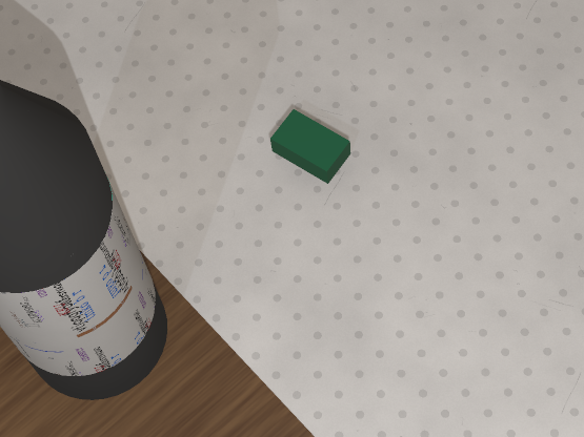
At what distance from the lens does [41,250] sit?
0.489 metres

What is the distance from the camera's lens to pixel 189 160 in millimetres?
711

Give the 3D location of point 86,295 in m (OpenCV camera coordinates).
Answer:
(-0.089, 0.034, 0.542)

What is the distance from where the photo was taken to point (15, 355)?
0.666 m

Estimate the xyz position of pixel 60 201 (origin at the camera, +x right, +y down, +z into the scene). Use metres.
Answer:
(-0.090, -0.007, 0.482)

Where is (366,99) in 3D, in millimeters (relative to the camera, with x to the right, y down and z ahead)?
(43, -69, 720)

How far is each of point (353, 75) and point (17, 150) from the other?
0.307 metres

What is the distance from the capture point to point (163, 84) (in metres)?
0.734

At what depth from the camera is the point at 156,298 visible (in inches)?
25.03

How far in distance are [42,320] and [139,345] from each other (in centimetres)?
8.5

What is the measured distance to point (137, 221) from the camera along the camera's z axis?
0.696 metres

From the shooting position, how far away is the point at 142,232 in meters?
0.693

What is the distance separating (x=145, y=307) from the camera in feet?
2.002

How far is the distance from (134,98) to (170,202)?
7.4cm

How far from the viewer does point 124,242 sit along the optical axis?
556 mm
